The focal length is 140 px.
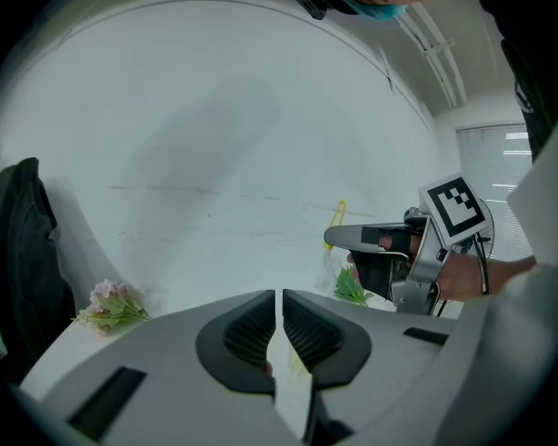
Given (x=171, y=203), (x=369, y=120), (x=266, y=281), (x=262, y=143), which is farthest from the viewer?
(x=369, y=120)

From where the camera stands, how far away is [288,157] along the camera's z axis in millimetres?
412

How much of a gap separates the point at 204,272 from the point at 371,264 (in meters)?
0.419

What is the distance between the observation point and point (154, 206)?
0.301 meters

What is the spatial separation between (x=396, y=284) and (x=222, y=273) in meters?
0.420

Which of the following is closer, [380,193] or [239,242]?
[239,242]

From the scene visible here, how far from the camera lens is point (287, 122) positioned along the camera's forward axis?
15.46 inches

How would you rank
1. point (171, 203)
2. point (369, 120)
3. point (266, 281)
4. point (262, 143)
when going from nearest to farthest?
point (171, 203), point (262, 143), point (266, 281), point (369, 120)

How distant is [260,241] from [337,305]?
0.358 metres

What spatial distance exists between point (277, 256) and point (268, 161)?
30.4 cm

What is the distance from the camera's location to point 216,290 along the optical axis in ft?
1.280

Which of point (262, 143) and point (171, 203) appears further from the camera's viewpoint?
point (262, 143)

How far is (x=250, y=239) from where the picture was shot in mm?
407

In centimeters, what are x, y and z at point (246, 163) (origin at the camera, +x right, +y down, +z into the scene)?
(-9.3, -17.1, 37.3)

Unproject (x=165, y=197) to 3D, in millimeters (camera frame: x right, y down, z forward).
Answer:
(-308, -70, 310)

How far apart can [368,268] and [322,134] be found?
478 millimetres

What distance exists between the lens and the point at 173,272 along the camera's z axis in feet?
1.111

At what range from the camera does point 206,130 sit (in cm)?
31.9

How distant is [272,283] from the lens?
0.453 m

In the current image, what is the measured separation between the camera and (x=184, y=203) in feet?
1.085

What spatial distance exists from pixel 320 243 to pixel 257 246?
0.236m

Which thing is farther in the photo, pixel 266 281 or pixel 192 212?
pixel 266 281

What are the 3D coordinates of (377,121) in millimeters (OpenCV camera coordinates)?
(536, -558, 550)
